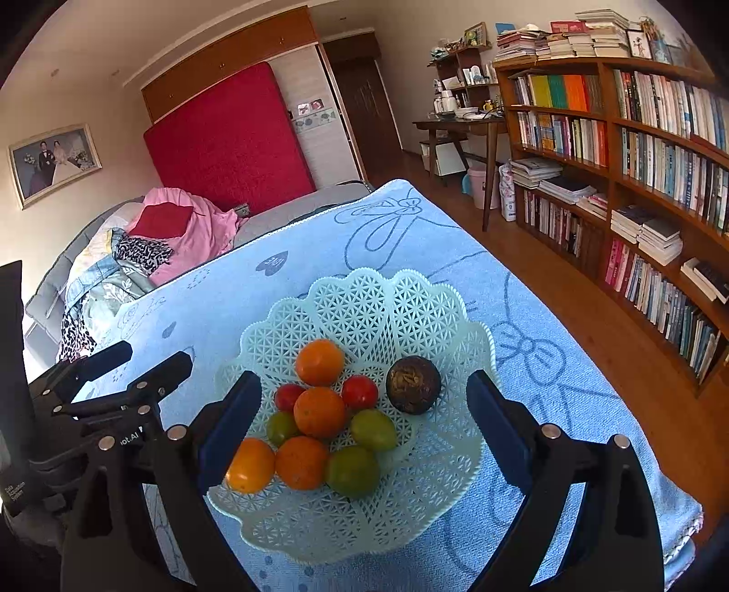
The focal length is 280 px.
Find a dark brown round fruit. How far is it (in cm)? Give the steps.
Position in the image: (413, 385)
Opposite edges: (413, 355), (413, 415)
Apparent size = 415 - 355 = 60 px
Actual size ~ 4.0 cm
Distance = focal length * actual size / apparent size = 280 * 4.0 / 60 = 18.7 cm
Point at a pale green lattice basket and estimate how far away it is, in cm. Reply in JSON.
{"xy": [373, 301], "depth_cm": 23.5}
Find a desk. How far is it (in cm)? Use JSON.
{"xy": [460, 123], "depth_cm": 150.4}
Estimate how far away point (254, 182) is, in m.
2.814
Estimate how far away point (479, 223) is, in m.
1.856
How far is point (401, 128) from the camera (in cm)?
442.7
